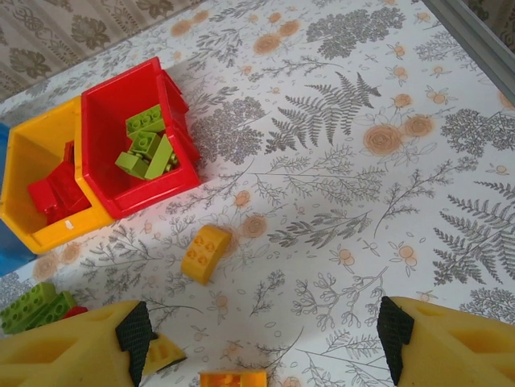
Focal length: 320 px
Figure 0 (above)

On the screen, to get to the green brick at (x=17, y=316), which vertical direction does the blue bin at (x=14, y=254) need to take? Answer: down
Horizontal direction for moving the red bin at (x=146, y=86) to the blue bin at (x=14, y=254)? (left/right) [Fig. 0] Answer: left
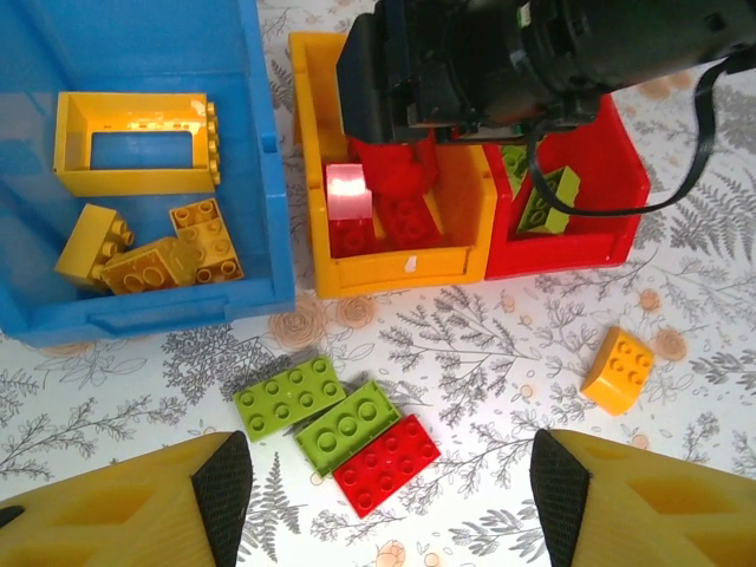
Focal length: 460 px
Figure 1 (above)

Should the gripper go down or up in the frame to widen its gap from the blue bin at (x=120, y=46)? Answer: down
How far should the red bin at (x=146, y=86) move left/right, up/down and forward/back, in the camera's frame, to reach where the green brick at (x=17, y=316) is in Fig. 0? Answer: left by 13.9 cm, then down by 29.6 cm, then back by 5.1 cm
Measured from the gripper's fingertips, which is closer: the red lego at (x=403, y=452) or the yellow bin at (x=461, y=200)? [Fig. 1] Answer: the red lego
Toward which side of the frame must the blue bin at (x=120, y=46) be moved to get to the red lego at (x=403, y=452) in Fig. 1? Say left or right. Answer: right
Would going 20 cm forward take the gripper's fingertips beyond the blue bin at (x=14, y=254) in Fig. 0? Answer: no
